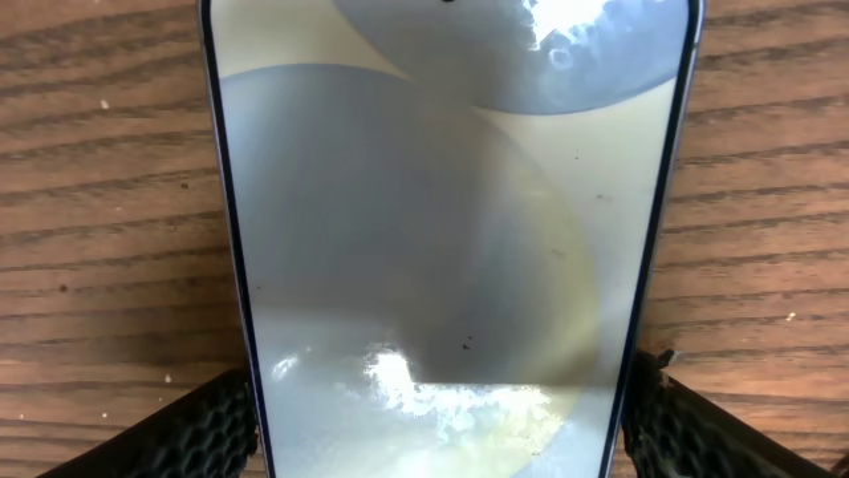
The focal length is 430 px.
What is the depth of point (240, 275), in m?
0.079
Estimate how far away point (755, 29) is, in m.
0.072
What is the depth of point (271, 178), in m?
0.071
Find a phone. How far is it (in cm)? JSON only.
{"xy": [451, 199], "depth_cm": 7.2}
